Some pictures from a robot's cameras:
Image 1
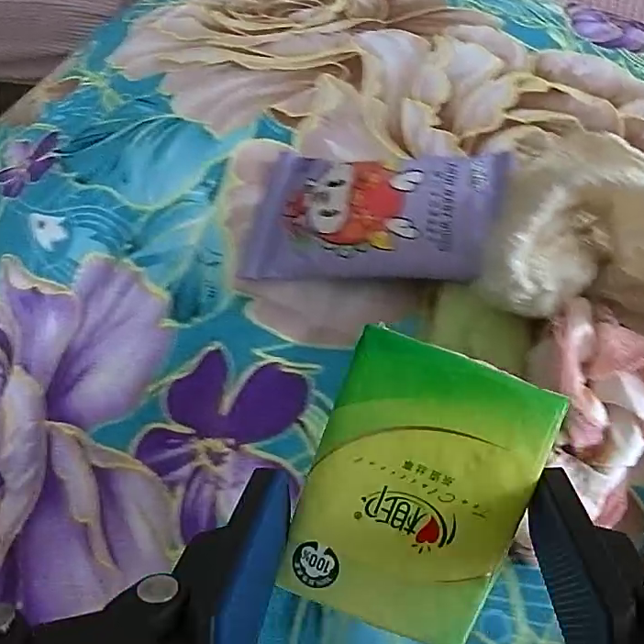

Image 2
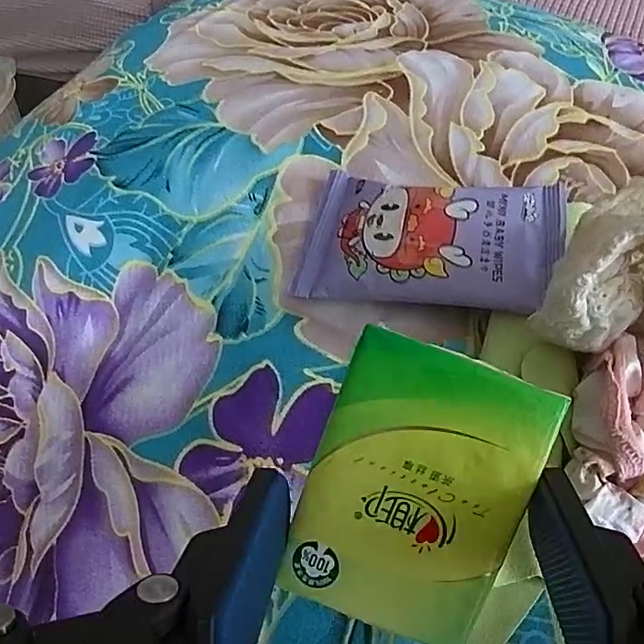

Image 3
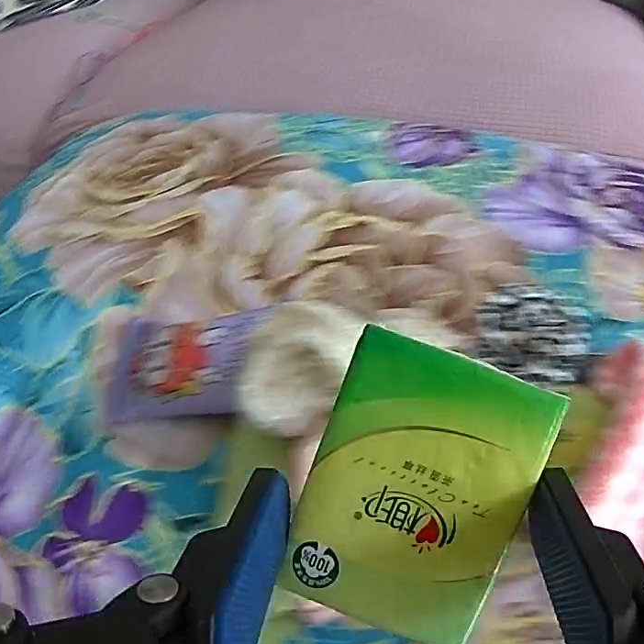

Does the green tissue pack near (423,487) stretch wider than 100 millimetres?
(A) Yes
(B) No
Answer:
B
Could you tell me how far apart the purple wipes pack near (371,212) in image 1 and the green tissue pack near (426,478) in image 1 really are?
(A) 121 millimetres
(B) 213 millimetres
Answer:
A
